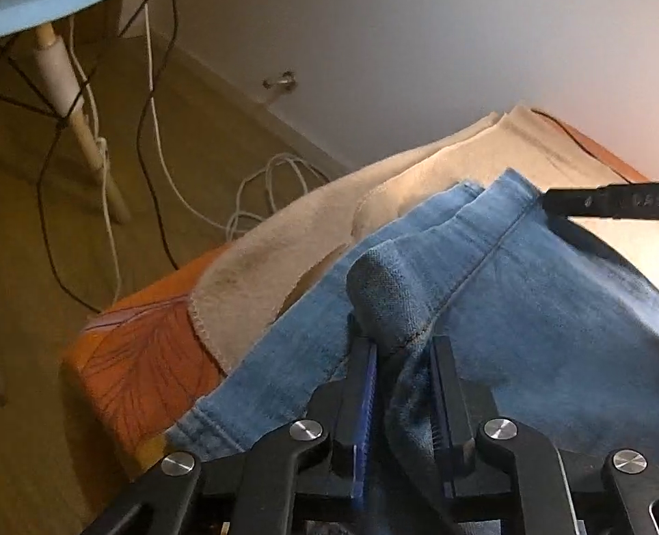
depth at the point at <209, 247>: 0.652 meters
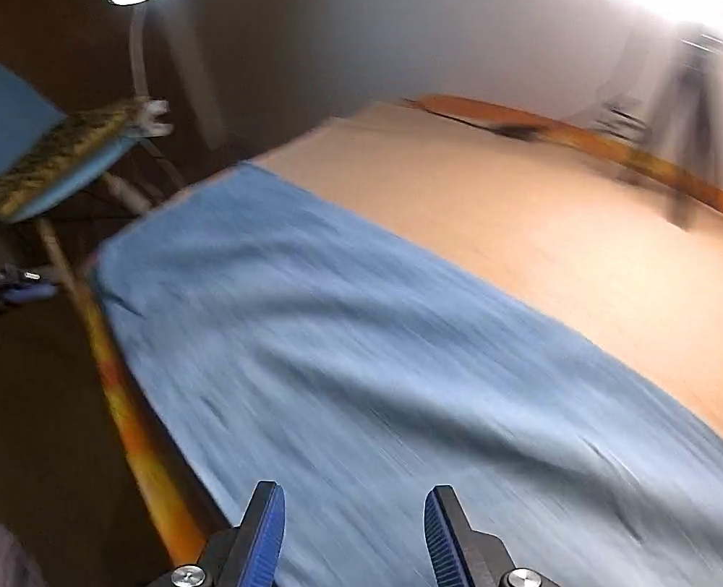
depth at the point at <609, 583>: 0.152 meters
